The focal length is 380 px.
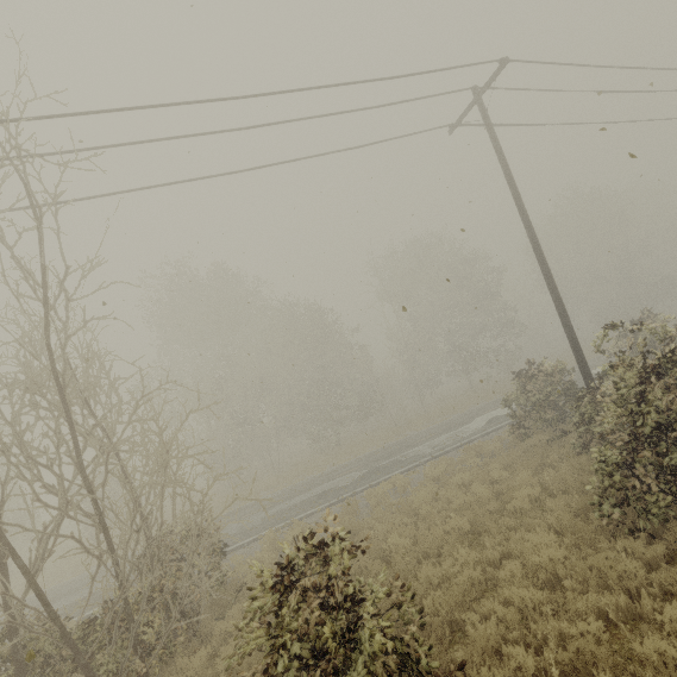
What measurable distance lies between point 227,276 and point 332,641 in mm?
28454

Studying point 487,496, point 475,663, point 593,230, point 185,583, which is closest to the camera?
point 475,663

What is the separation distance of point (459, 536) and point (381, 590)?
17.5 feet

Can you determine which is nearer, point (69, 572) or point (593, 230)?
point (69, 572)

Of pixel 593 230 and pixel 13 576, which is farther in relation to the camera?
pixel 593 230

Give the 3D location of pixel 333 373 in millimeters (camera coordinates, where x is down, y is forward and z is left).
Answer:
(3086, 33112, 403)

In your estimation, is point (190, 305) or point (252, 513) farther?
point (190, 305)

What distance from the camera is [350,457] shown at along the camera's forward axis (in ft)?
81.1

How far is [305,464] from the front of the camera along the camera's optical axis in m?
28.9

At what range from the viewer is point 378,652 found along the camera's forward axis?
3.91m

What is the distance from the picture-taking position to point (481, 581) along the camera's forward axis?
720 centimetres

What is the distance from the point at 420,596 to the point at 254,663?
11.0 ft

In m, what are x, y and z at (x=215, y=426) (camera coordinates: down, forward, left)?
(6.19, 26.47, 8.53)

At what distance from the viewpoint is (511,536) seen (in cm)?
812

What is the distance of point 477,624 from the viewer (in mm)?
6068

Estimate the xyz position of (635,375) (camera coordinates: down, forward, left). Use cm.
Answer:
(72, 715, -568)

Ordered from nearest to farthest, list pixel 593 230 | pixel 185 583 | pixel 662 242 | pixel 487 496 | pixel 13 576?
pixel 185 583, pixel 487 496, pixel 13 576, pixel 593 230, pixel 662 242

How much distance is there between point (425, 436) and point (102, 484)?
18.1 m

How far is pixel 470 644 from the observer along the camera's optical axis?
18.3ft

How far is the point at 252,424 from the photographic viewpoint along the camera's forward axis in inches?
1063
